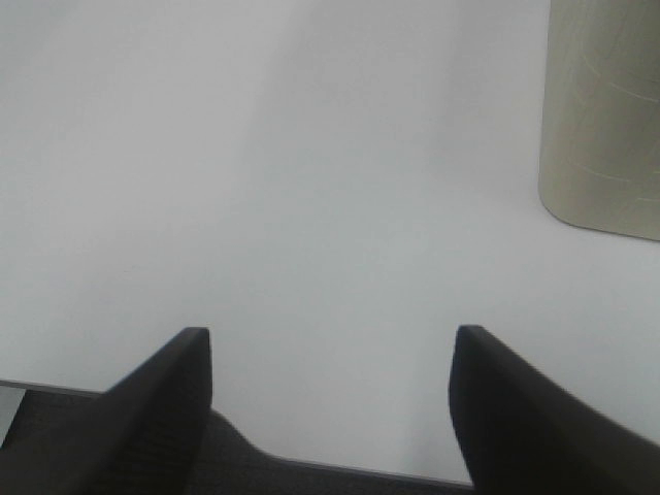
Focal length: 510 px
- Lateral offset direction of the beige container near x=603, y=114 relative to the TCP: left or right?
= right
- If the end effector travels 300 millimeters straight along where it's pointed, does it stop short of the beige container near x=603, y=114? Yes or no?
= no
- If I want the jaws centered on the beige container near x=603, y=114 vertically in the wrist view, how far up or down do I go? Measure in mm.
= 29 up
